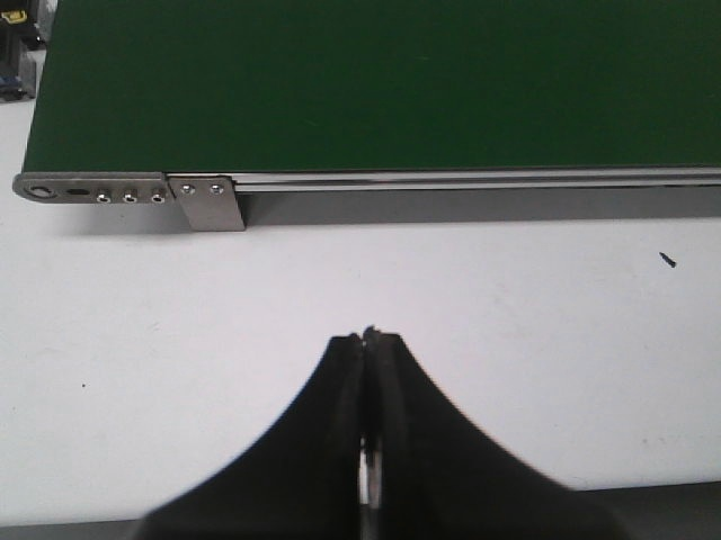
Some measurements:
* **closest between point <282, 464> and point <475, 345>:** point <282, 464>
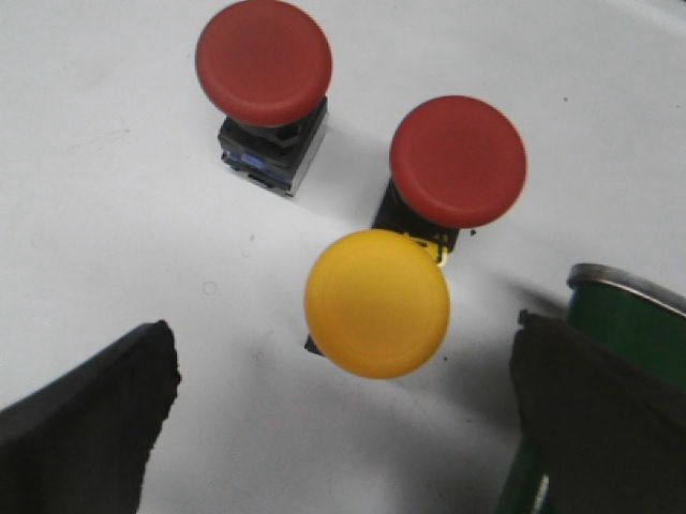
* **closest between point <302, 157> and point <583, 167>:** point <302, 157>
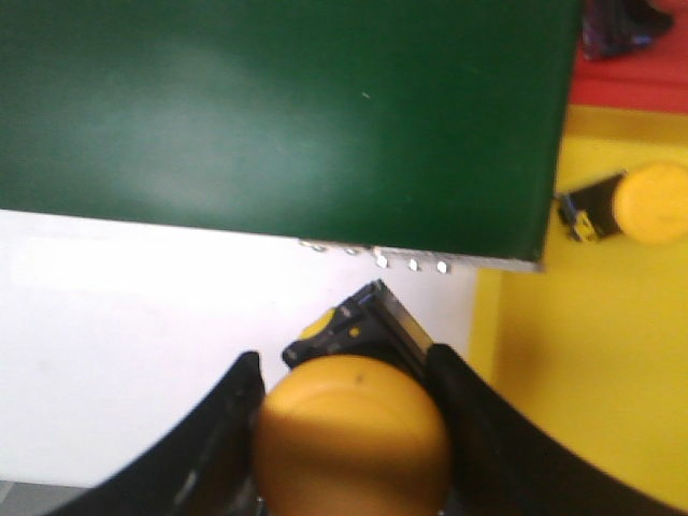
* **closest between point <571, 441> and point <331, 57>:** point <331, 57>
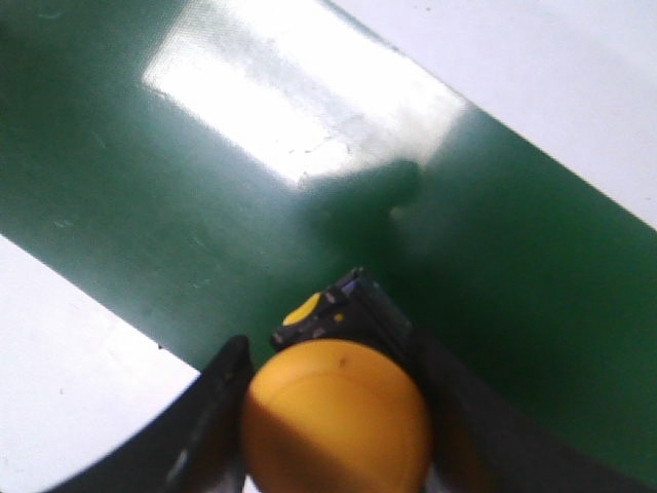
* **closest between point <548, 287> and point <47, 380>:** point <548, 287>
